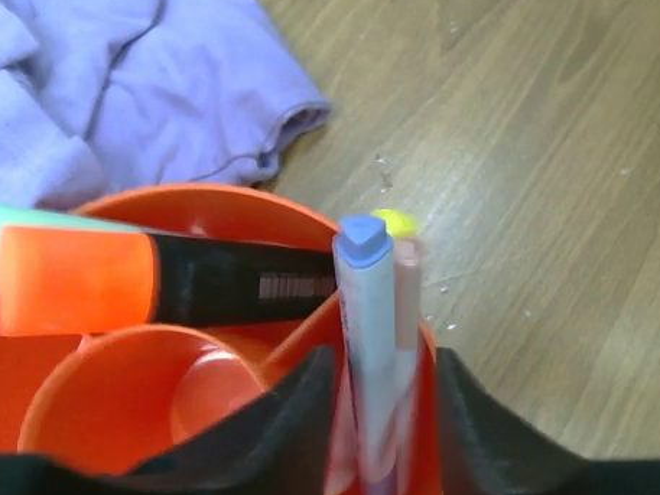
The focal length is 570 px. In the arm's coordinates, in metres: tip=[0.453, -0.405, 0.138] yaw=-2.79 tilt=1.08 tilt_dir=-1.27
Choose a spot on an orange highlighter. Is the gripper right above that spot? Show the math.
Orange highlighter: pixel (62, 282)
Spot straight below the gripper: (383, 360)
Error right in the image: about -0.075 m
Error up in the image: about 0.016 m
Image right, in the arm's axes = (cos(yaw), sin(yaw)) = (cos(-2.79), sin(-2.79)) = (-0.939, -0.344)
Image up, in the arm's axes = (-sin(yaw), cos(yaw)) = (0.344, -0.939)
Move = error right * image right + error up * image up = -0.075 * (-0.939, -0.344) + 0.016 * (0.344, -0.939) = (0.076, 0.011) m
New position = tip + move = (0.453, -0.405) + (0.076, 0.011) = (0.529, -0.394) m
Distance to move = sqrt(0.076^2 + 0.011^2) = 0.077 m
Lined up (within 0.02 m)? 0.077 >= 0.02, so no
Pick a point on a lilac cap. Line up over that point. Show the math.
Lilac cap: pixel (364, 240)
Spot straight below the gripper: (383, 360)
Error right in the image: about -0.007 m
Error up in the image: about 0.023 m
Image right, in the arm's axes = (cos(yaw), sin(yaw)) = (cos(-2.79), sin(-2.79)) = (-0.939, -0.344)
Image up, in the arm's axes = (-sin(yaw), cos(yaw)) = (0.344, -0.939)
Move = error right * image right + error up * image up = -0.007 * (-0.939, -0.344) + 0.023 * (0.344, -0.939) = (0.014, -0.019) m
New position = tip + move = (0.453, -0.405) + (0.014, -0.019) = (0.467, -0.424) m
Distance to move = sqrt(0.014^2 + (-0.019)^2) = 0.024 m
Lined up to begin with (within 0.02 m)? 0.024 >= 0.02, so no
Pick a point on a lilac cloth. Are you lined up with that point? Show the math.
Lilac cloth: pixel (113, 62)
Spot straight below the gripper: (383, 360)
Error right in the image: about -0.114 m
Error up in the image: about 0.132 m
Image right, in the arm's axes = (cos(yaw), sin(yaw)) = (cos(-2.79), sin(-2.79)) = (-0.939, -0.344)
Image up, in the arm's axes = (-sin(yaw), cos(yaw)) = (0.344, -0.939)
Move = error right * image right + error up * image up = -0.114 * (-0.939, -0.344) + 0.132 * (0.344, -0.939) = (0.152, -0.085) m
New position = tip + move = (0.453, -0.405) + (0.152, -0.085) = (0.605, -0.490) m
Distance to move = sqrt(0.152^2 + (-0.085)^2) = 0.174 m
Lined up (within 0.02 m)? 0.174 >= 0.02, so no
